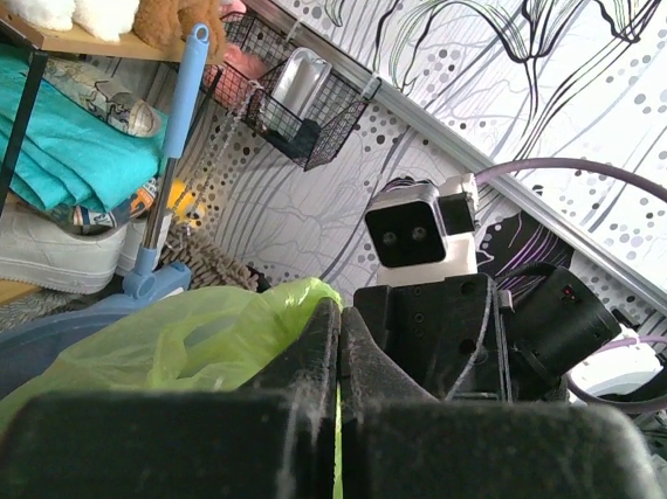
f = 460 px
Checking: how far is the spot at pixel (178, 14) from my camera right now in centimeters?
It's 53.5 centimetres away.

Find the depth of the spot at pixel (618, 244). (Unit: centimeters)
That's 71.6 centimetres.

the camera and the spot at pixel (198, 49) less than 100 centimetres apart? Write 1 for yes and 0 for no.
1

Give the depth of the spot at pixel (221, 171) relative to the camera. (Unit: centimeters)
It's 93.4 centimetres away.

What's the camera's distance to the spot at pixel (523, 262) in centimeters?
I'd estimate 77.8 centimetres.

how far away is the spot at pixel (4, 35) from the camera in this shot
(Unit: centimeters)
57.9 centimetres from the camera.

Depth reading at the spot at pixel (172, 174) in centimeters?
57.7 centimetres, roughly.

